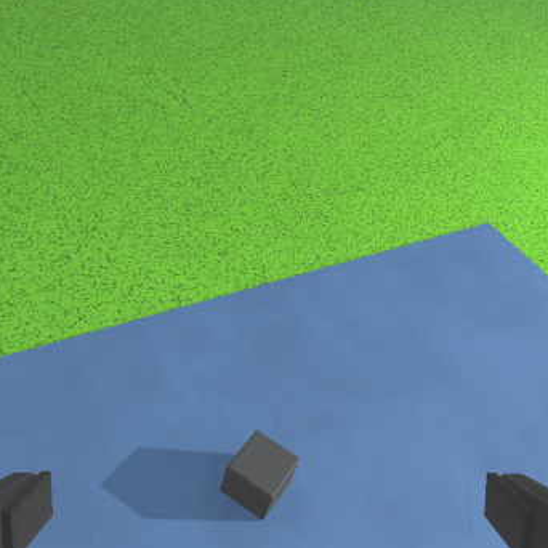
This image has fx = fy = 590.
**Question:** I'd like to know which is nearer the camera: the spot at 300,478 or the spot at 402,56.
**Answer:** the spot at 300,478

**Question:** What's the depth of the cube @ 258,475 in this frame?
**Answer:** 7.9 inches

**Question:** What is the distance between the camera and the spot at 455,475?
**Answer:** 9.3 inches

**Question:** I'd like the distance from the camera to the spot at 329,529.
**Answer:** 8.2 inches

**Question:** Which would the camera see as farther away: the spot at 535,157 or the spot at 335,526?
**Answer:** the spot at 535,157

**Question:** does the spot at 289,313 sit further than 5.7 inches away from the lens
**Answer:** yes

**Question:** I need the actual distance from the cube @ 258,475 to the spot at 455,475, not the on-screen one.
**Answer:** 3.6 inches

